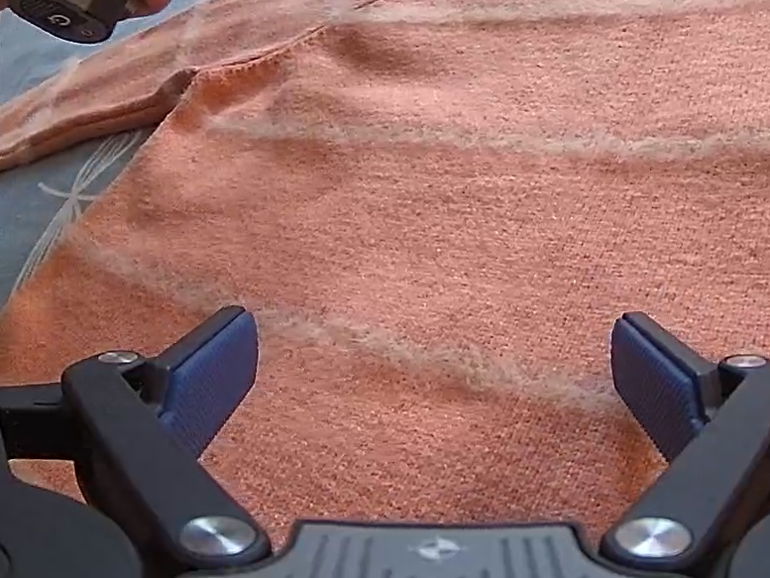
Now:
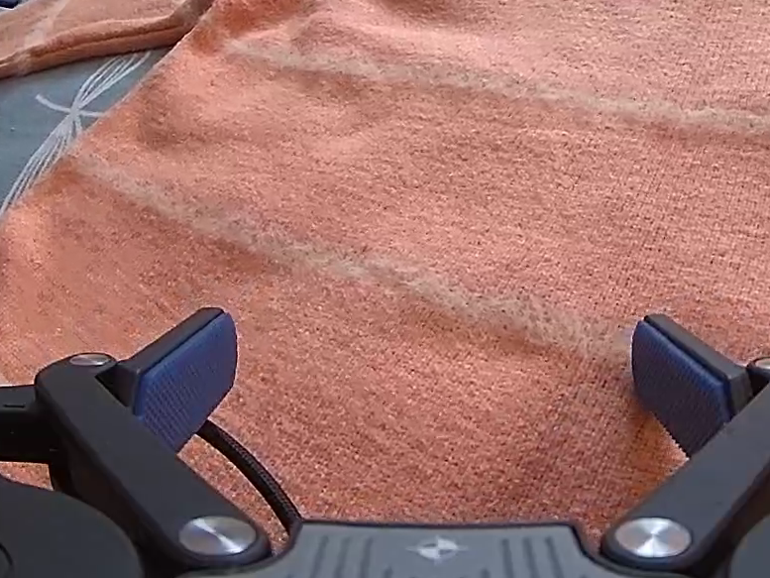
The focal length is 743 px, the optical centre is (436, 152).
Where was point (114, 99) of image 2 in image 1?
[106, 182]
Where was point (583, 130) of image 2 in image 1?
[528, 173]
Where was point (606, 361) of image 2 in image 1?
[541, 399]
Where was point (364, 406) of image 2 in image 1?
[319, 459]
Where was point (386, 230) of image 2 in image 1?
[344, 290]
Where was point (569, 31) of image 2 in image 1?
[521, 73]
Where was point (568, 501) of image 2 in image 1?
hidden
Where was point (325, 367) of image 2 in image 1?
[286, 424]
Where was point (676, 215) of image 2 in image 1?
[613, 251]
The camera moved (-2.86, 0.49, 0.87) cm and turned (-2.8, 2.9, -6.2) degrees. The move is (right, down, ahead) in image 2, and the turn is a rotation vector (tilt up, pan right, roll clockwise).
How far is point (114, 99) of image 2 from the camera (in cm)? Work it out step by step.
Match in image 1: (106, 182)
Lens distortion: too large to triangulate
Depth ≈ 32.8 cm
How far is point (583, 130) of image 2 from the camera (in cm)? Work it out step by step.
Match in image 1: (528, 173)
Lens distortion: small
With the camera's turn undone = (528, 173) rotated by (2.8, -2.9, 6.2) degrees = (489, 144)
Parallax in x = 489 - 583 = -94 px
Pixels from centre = 489 - 436 = 53 px
Depth = (focal length · move right - pixels from centre · move ahead) / parallax = (743 · (-2.86) - 53 · 0.87) / (-94) = (-2124.98 - 46.11) / (-94) = -2171.09 / (-94) = 23.1 cm
